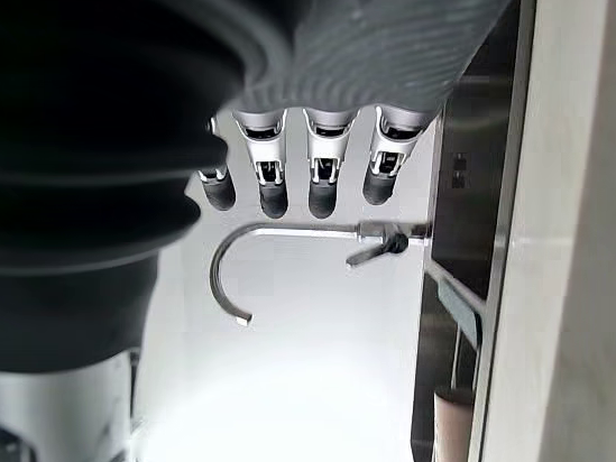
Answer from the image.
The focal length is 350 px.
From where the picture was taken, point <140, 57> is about 43 mm away.
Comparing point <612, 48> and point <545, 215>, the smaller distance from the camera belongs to point <612, 48>.
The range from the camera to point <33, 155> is 39 mm.
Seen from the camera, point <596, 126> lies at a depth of 170 mm.
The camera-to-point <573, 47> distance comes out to 187 mm.
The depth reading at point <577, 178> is 175 mm.
